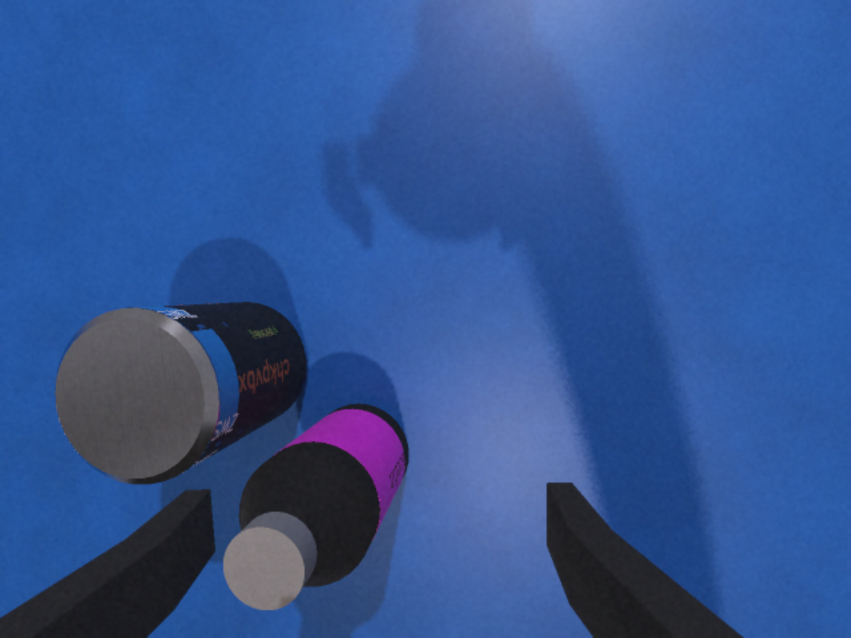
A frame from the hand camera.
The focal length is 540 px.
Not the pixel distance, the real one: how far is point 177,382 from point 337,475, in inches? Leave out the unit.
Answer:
2.9
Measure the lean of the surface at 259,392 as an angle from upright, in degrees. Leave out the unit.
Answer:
0
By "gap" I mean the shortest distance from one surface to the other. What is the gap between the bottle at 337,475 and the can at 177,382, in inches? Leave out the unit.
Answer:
0.8
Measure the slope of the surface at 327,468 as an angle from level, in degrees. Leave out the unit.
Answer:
58
